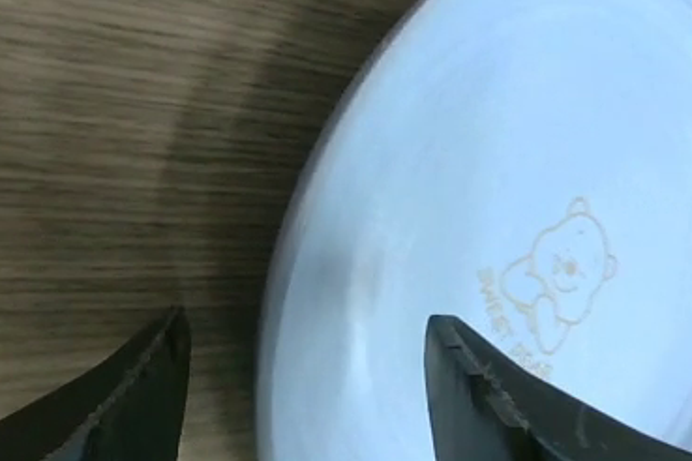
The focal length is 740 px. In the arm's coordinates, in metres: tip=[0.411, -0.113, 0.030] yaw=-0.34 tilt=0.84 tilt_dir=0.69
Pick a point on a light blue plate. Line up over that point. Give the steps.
Light blue plate: at (587, 156)
Spot straight below the gripper: (303, 320)
Gap right in the image ≈ 0.086 m
Gap up in the image ≈ 0.030 m
Image right, in the arm's axes = (cos(yaw), sin(yaw)) = (cos(-0.34), sin(-0.34)) = (0.943, -0.333)
Image up, in the arm's axes = (-sin(yaw), cos(yaw)) = (0.333, 0.943)
Move = gap right × image right + gap up × image up = 0.086 × (0.943, -0.333) + 0.030 × (0.333, 0.943) = (0.091, 0.000) m
Target = tip + move = (0.411, -0.113) + (0.091, 0.000) = (0.502, -0.113) m
Distance to move = √(0.091² + 0.000²) = 0.091 m
Lined up already (within 0.02 m)? 0.091 ≥ 0.02, so no
